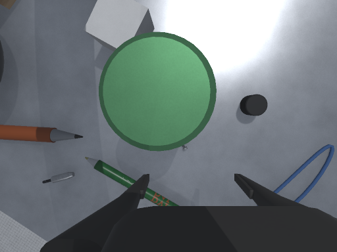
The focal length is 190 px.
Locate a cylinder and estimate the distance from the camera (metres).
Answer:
(253, 105), 0.200 metres

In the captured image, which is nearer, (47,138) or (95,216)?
(95,216)

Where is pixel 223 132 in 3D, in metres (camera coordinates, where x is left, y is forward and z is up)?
(-0.065, 0.224, -0.007)

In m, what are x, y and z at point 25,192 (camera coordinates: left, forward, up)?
(0.183, 0.245, -0.086)

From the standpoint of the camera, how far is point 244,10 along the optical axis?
0.210 metres

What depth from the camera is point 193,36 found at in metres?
0.215

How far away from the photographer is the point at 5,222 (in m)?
1.023

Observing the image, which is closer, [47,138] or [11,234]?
[47,138]

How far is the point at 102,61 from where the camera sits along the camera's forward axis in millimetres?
224

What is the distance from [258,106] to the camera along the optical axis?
20.0 centimetres

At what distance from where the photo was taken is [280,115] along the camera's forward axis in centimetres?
21.9

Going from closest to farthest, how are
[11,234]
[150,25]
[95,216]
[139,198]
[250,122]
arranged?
1. [95,216]
2. [139,198]
3. [150,25]
4. [250,122]
5. [11,234]

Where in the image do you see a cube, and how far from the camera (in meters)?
(118,22), 0.175 meters

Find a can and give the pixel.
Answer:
[157, 91]

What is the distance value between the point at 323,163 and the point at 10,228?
1.396 m

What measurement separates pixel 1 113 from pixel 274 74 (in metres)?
0.330

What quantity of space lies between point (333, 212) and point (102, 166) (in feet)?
0.914

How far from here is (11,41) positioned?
0.227 metres

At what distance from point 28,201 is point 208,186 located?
0.755 feet

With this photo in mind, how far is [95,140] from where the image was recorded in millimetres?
234

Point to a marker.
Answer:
(128, 182)

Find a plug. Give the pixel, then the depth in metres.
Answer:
(60,177), 0.232 metres
